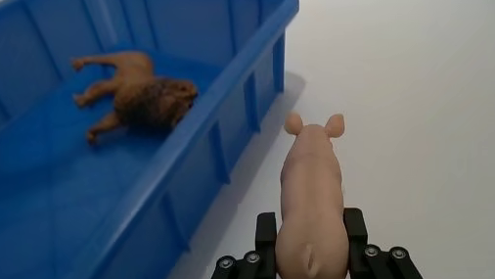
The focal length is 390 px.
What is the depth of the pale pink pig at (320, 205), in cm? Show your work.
Real span: about 2.7 cm
Endpoints: (280, 203), (343, 207)
Span in the image = sqrt((343 - 280)^2 + (207 - 203)^2) = 63 px
Distance from the camera = focal length * real span / span in the image = 390 * 2.7 / 63 = 16.7 cm
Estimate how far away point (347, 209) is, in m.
0.164
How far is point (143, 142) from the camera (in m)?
0.255
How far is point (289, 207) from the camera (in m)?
0.160
